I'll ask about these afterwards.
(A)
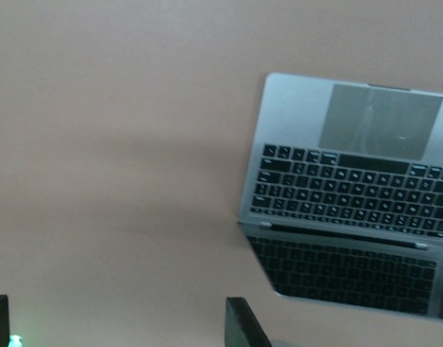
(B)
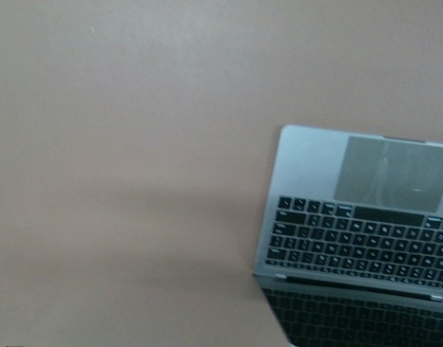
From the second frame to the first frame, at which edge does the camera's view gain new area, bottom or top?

bottom

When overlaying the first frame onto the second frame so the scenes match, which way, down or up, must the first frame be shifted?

down

